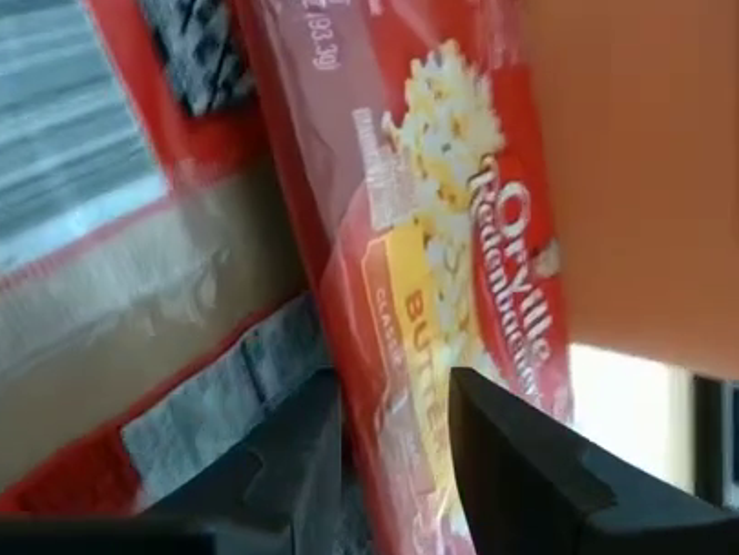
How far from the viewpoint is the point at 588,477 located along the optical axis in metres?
0.065

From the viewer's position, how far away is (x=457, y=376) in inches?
4.01

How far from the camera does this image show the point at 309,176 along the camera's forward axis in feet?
0.365

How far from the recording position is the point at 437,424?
136 millimetres

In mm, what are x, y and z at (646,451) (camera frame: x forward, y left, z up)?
(328, -152, -96)

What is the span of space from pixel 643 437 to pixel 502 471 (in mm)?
283

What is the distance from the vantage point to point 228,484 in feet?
0.204

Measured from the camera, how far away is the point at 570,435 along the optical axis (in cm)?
7.7

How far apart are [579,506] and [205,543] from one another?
4.1 cm

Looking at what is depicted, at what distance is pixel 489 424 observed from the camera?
3.23 inches

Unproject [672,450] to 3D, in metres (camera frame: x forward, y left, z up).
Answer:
(0.366, -0.186, -0.106)

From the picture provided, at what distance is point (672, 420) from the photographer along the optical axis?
0.367m

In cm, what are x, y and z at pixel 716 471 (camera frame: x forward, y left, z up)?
(41.3, -24.0, -13.5)

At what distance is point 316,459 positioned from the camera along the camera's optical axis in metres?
0.070
